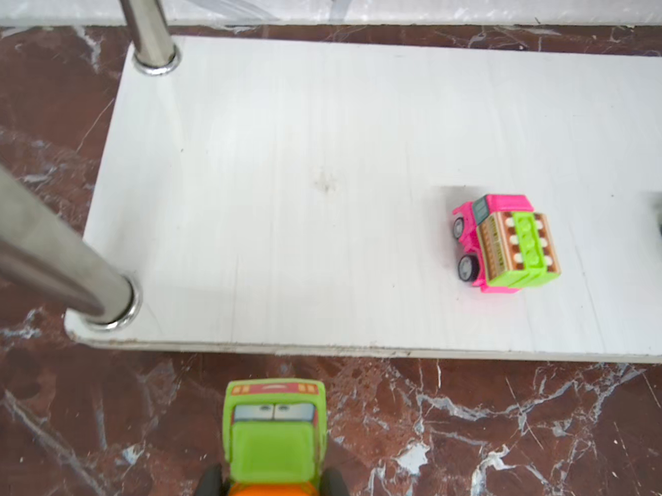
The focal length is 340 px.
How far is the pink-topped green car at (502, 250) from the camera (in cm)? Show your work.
Physical size ≈ 4.5 cm
Edge pixels: (488, 195), (514, 292)
Size in pixels = sqrt((514 - 488)^2 + (292 - 195)^2) = 100 px
Depth = focal length * physical size / size in pixels = 340 * 4.5 / 100 = 15.3 cm
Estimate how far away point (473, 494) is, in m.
0.205
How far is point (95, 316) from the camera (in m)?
0.152
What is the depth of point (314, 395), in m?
0.094
